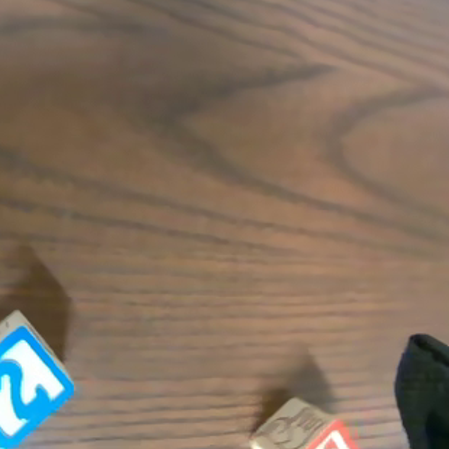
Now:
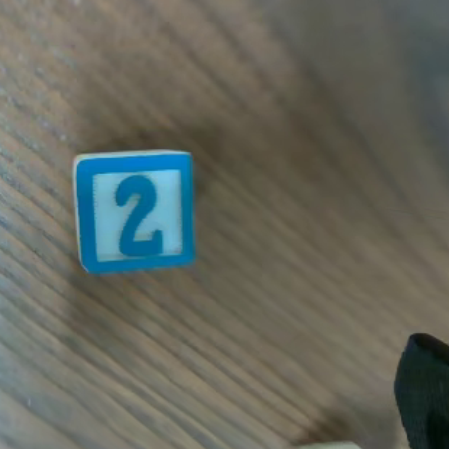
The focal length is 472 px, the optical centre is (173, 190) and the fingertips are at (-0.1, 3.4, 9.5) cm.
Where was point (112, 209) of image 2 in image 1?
out of view
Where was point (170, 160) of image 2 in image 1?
[15, 336]
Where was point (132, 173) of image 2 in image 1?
out of view
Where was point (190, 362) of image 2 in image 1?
[137, 435]
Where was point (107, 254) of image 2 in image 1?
[12, 427]
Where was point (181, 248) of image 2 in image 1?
[62, 386]
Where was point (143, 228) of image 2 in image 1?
[25, 392]
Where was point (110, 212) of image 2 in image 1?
out of view
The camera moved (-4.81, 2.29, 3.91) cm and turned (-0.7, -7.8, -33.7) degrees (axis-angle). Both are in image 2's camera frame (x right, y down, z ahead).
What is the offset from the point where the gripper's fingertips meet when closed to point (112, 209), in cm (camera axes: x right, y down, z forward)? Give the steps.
Match in image 1: out of view, so can't triangulate
Estimated depth: about 11.9 cm
Right of the camera = (x - centre x) * depth / focal length = (112 - 173) * 11.9 / 472 = -1.5 cm
Down from the camera = (y - centre y) * depth / focal length = (209 - 190) * 11.9 / 472 = 0.5 cm
Offset = (right, down, depth) - fingertips = (-1.5, 0.5, 11.9) - (-0.1, 3.4, 9.5) = (-1.4, -2.9, 2.4) cm
Would the fingertips close on that exact spot? no
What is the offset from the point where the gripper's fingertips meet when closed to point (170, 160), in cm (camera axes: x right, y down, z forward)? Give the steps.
Match in image 1: (15, 336)
Lens distortion: small
Without the rotation = (15, 336) rotated by (0.7, 7.8, 33.7) degrees = (31, 235)
Shift in x = 31 - 170 = -139 px
Pixels from centre = 31 - 173 = -142 px
Depth = (focal length * move right - pixels from centre * move ahead) / shift = (472 * (-4.81) - (-142) * 3.91) / (-139) = (-2270.32 - (-555.22)) / (-139) = -1715.1 / (-139) = 12.3 cm
Right of the camera = (x - centre x) * depth / focal length = (170 - 173) * 12.3 / 472 = -0.1 cm
Down from the camera = (y - centre y) * depth / focal length = (160 - 190) * 12.3 / 472 = -0.8 cm
Offset = (right, down, depth) - fingertips = (-0.1, -0.8, 12.3) - (-0.1, 3.4, 9.5) = (0.0, -4.2, 2.8) cm
Would the fingertips close on that exact spot? no
